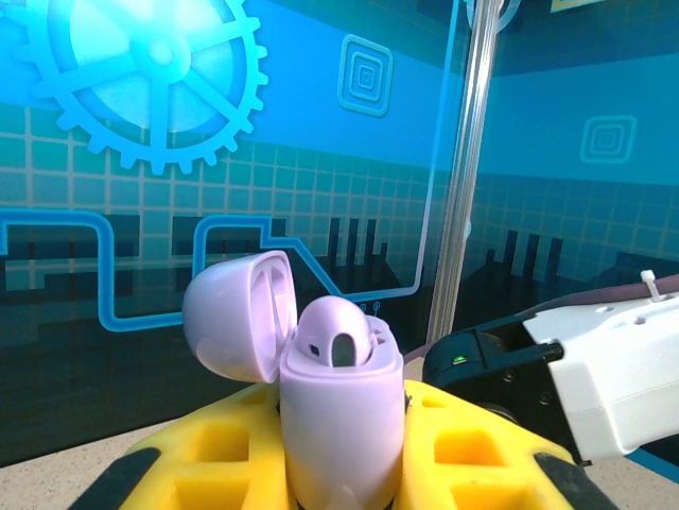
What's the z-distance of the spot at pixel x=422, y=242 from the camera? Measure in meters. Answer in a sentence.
Relative to the camera, the spot at pixel x=422, y=242 sits at a depth of 0.867 m.

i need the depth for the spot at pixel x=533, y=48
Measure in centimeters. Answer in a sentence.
The camera sees the spot at pixel x=533, y=48 at a depth of 76.6 cm.

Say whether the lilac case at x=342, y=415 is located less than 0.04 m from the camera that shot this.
no

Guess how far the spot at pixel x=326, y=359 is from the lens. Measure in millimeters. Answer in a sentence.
Relative to the camera, the spot at pixel x=326, y=359 sits at a depth of 64 mm.

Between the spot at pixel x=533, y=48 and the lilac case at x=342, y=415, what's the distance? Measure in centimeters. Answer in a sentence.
Taking depth into account, the spot at pixel x=533, y=48 and the lilac case at x=342, y=415 are 89.4 cm apart.

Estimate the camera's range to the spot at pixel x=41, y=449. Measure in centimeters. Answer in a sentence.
The distance from the camera to the spot at pixel x=41, y=449 is 49.3 cm.

